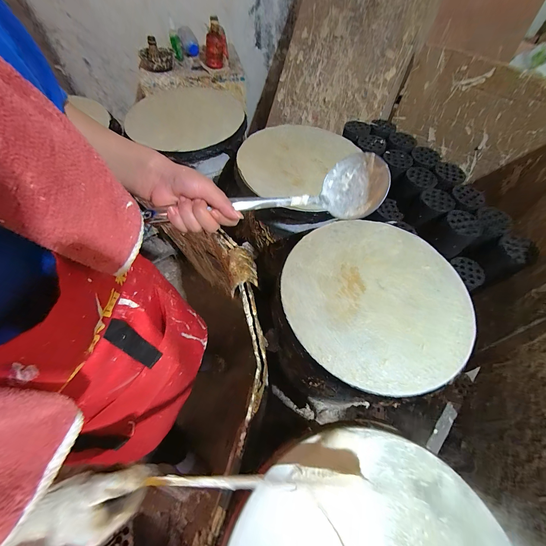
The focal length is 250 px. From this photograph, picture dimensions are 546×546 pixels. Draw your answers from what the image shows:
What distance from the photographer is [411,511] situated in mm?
334

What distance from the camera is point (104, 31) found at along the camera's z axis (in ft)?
4.440

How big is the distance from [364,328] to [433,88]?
46.18 inches

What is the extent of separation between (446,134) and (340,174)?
1.115 m

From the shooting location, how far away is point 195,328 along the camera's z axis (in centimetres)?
75.7

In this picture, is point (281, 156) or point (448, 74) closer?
point (281, 156)

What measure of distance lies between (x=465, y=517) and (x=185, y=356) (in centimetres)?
62.2

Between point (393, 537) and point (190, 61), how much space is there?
1.558 m

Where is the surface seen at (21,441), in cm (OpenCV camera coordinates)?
(-19.6, 13.2, 19.5)

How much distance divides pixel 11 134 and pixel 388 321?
20.62 inches

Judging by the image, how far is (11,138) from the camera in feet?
0.478

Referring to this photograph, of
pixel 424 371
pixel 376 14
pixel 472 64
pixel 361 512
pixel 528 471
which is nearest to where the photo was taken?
pixel 361 512

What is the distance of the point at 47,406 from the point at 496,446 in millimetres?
1186

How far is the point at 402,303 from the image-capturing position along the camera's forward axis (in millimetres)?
497

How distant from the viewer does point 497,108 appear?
0.985 m

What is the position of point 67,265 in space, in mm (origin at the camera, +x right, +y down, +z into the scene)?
(-167, -6, 204)

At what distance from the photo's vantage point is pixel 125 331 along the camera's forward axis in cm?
37.0

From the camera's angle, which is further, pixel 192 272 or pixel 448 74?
pixel 192 272

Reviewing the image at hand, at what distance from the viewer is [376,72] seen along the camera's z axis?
3.510ft

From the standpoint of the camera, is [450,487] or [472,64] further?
[472,64]

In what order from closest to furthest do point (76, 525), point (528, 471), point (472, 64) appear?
point (76, 525) → point (528, 471) → point (472, 64)

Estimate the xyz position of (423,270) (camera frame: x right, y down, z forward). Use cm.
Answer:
(32.2, -0.6, 53.8)

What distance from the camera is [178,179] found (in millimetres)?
293
